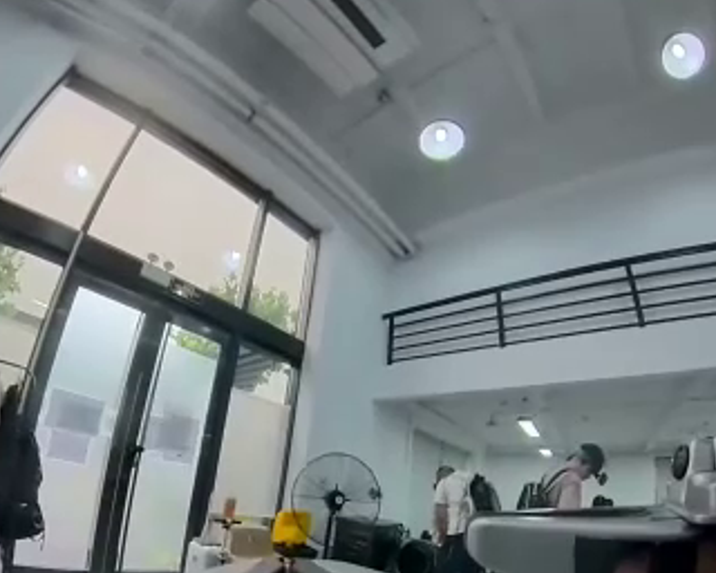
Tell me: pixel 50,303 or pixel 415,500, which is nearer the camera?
Pixel 50,303 sits closer.
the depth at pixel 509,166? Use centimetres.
466 centimeters or so.
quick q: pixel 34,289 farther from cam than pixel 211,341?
No.
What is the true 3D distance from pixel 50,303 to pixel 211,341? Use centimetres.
Looks like 143 centimeters.
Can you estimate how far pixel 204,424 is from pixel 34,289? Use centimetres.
They're about 178 centimeters apart.
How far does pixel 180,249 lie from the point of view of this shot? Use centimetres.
About 295 centimeters.
